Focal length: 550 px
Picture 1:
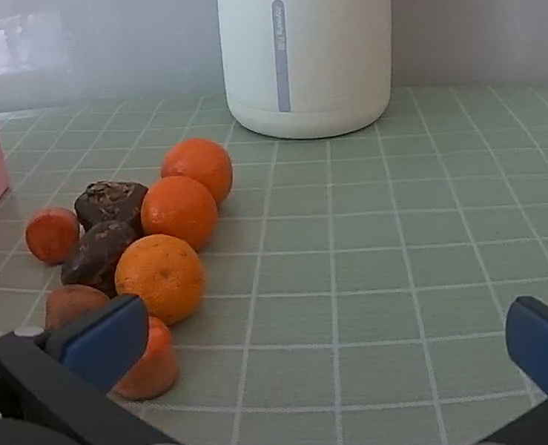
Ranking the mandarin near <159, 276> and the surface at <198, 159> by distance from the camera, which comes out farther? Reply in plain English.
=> The surface at <198, 159>, it's more distant.
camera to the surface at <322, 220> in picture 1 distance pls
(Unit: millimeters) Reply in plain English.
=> It's roughly 305 millimeters from the lens.
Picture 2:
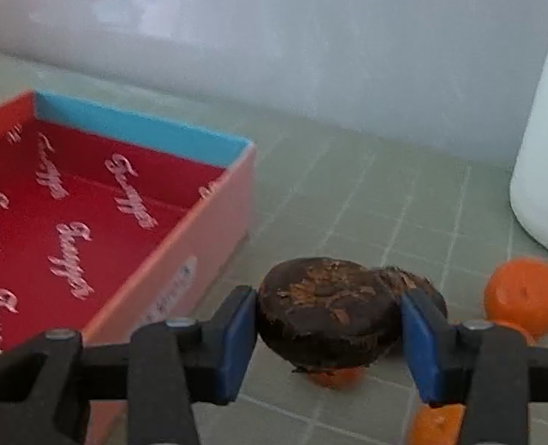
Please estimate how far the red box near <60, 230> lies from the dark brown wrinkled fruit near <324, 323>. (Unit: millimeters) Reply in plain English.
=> Roughly 229 millimeters.
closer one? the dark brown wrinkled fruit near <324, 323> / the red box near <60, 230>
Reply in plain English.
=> The closer one is the dark brown wrinkled fruit.
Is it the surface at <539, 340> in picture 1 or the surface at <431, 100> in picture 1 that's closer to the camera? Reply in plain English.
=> The surface at <539, 340> in picture 1 is closest.
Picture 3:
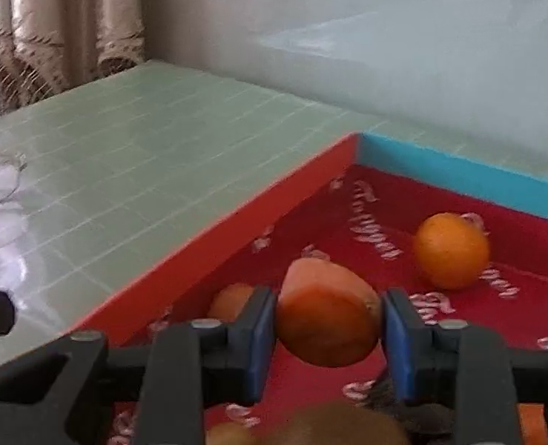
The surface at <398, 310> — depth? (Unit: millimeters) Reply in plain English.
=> The camera is 112 millimeters from the surface at <398, 310>.
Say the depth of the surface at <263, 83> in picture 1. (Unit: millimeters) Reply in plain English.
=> Approximately 374 millimeters.
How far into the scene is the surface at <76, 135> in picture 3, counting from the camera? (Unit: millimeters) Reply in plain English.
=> The camera is 446 millimeters from the surface at <76, 135> in picture 3.
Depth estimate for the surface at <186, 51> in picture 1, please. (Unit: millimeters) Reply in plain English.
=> Approximately 500 millimeters.
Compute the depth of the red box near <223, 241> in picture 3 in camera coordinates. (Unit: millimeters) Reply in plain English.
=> 231 millimeters from the camera.
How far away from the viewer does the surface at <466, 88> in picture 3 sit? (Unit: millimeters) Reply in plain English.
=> Looks like 460 millimeters.
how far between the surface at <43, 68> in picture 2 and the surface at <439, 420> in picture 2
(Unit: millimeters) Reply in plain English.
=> Approximately 517 millimeters.
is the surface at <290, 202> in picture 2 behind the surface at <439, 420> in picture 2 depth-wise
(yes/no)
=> Yes
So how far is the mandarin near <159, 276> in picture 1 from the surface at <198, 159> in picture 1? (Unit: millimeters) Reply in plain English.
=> Somewhere around 100 millimeters.
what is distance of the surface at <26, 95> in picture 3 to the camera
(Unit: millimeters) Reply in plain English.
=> It's roughly 645 millimeters from the lens.
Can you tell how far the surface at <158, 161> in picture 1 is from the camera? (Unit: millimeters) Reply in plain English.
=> Approximately 385 millimeters.
